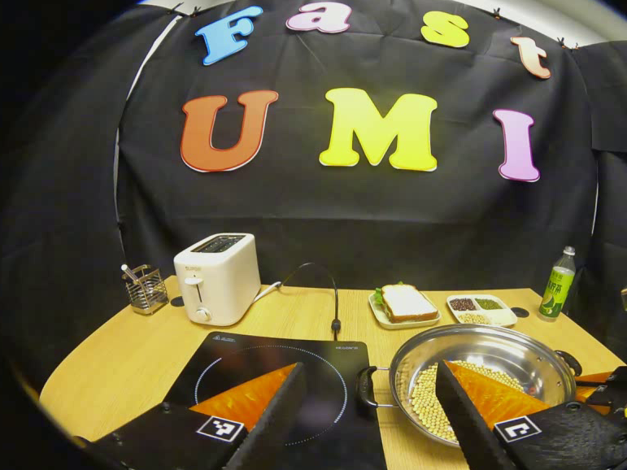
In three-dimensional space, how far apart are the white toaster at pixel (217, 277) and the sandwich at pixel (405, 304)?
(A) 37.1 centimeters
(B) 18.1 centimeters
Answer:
(A) 37.1 centimeters
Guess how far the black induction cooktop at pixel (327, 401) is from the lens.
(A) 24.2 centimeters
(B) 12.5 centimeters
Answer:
(A) 24.2 centimeters
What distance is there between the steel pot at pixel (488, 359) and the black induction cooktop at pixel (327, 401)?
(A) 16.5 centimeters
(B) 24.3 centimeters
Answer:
(B) 24.3 centimeters
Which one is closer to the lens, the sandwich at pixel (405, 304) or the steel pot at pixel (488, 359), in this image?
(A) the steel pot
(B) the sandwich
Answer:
(A) the steel pot
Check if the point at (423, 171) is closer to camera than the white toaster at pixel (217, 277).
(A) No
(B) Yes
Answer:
(A) No
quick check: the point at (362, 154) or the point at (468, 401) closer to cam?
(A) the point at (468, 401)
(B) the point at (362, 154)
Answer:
(A) the point at (468, 401)
